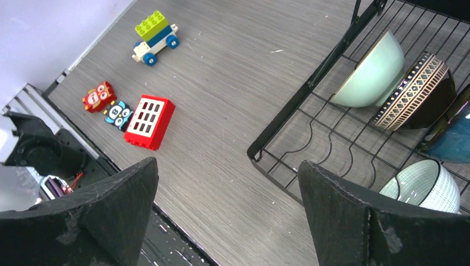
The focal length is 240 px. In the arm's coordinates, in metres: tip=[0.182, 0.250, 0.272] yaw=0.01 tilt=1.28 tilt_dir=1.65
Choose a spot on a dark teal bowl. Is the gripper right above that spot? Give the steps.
Dark teal bowl: pixel (451, 138)
Where the gripper would land: (268, 209)
Offset right in the image ≈ 0.217 m
Offset up in the image ≈ 0.056 m
Image right, in the arm's axes = (cos(yaw), sin(yaw)) = (cos(0.01), sin(0.01)) = (1.000, 0.010)
Image up, in the arm's axes = (-sin(yaw), cos(yaw)) = (-0.010, 1.000)
Move = offset right × image right + offset up × image up = 0.217 × (1.000, 0.010) + 0.056 × (-0.010, 1.000) = (0.216, 0.058) m
Target = tip + move = (0.182, 0.250) + (0.216, 0.058) = (0.398, 0.308) m
Distance to move = √(0.216² + 0.058²) = 0.224 m
Lined up (within 0.02 m)? 0.224 ≥ 0.02, so no
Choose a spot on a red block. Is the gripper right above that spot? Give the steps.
Red block: pixel (148, 122)
Where the gripper would land: (268, 209)
Offset right in the image ≈ -0.211 m
Offset up in the image ≈ 0.160 m
Image right, in the arm's axes = (cos(yaw), sin(yaw)) = (cos(0.01), sin(0.01)) = (1.000, 0.010)
Image up, in the arm's axes = (-sin(yaw), cos(yaw)) = (-0.010, 1.000)
Move = offset right × image right + offset up × image up = -0.211 × (1.000, 0.010) + 0.160 × (-0.010, 1.000) = (-0.213, 0.158) m
Target = tip + move = (0.182, 0.250) + (-0.213, 0.158) = (-0.031, 0.408) m
Distance to move = √((-0.213)² + 0.158²) = 0.265 m
Lined up (within 0.02 m)? 0.265 ≥ 0.02, so no
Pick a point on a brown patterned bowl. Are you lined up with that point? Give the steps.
Brown patterned bowl: pixel (415, 94)
Where the gripper would land: (268, 209)
Offset right in the image ≈ 0.193 m
Offset up in the image ≈ 0.111 m
Image right, in the arm's axes = (cos(yaw), sin(yaw)) = (cos(0.01), sin(0.01)) = (1.000, 0.010)
Image up, in the arm's axes = (-sin(yaw), cos(yaw)) = (-0.010, 1.000)
Move = offset right × image right + offset up × image up = 0.193 × (1.000, 0.010) + 0.111 × (-0.010, 1.000) = (0.192, 0.113) m
Target = tip + move = (0.182, 0.250) + (0.192, 0.113) = (0.374, 0.363) m
Distance to move = √(0.192² + 0.113²) = 0.223 m
Lined up (within 0.02 m)? 0.223 ≥ 0.02, so no
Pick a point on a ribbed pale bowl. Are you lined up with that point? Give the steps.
Ribbed pale bowl: pixel (424, 185)
Where the gripper would land: (268, 209)
Offset right in the image ≈ 0.204 m
Offset up in the image ≈ 0.016 m
Image right, in the arm's axes = (cos(yaw), sin(yaw)) = (cos(0.01), sin(0.01)) = (1.000, 0.010)
Image up, in the arm's axes = (-sin(yaw), cos(yaw)) = (-0.010, 1.000)
Move = offset right × image right + offset up × image up = 0.204 × (1.000, 0.010) + 0.016 × (-0.010, 1.000) = (0.204, 0.018) m
Target = tip + move = (0.182, 0.250) + (0.204, 0.018) = (0.386, 0.268) m
Distance to move = √(0.204² + 0.018²) = 0.205 m
Lined up (within 0.02 m)? 0.205 ≥ 0.02, so no
